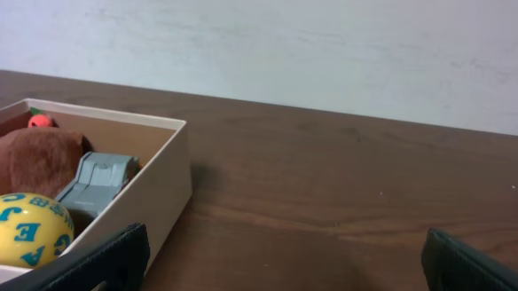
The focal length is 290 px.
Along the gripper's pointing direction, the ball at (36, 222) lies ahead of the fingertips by 7.1 centimeters.
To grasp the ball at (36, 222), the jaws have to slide left.
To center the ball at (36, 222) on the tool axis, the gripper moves 15.6 centimeters to the left and 4.9 centimeters down.
